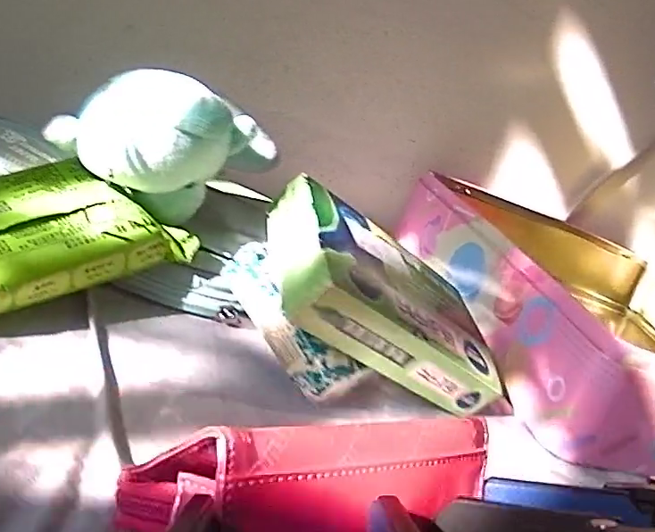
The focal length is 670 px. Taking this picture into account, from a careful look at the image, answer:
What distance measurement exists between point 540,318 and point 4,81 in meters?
0.42

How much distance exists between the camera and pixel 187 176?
0.29m

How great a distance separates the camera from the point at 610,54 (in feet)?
1.87

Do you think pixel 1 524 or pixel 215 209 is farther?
pixel 215 209

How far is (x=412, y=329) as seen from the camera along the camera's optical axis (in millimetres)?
285

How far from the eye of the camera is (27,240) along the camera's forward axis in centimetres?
25.7

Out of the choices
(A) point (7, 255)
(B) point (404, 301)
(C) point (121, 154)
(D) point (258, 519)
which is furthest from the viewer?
(B) point (404, 301)

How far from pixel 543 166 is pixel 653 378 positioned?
340 mm

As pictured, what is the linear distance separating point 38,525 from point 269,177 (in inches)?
16.16

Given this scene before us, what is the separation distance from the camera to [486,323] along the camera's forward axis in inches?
16.10

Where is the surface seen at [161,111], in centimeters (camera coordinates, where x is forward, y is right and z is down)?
(26.4, -6.7, -6.5)

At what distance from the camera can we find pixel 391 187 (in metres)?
0.58

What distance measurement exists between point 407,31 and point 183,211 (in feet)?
0.98

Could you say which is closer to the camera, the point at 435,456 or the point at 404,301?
the point at 435,456

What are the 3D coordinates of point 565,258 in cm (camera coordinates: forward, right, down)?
(63.4, 23.6, -1.2)

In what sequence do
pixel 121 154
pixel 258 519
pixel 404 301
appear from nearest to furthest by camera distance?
pixel 258 519 → pixel 121 154 → pixel 404 301

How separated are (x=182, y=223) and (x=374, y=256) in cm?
9.5

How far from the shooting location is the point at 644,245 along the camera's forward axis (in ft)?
2.25

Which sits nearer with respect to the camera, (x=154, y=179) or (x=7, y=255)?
(x=7, y=255)

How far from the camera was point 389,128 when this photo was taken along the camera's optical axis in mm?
559

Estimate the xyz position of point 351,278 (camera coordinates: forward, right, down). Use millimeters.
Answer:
(273, 10, 5)

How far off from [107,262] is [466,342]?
0.17 metres

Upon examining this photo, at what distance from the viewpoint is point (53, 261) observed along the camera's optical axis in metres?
0.26
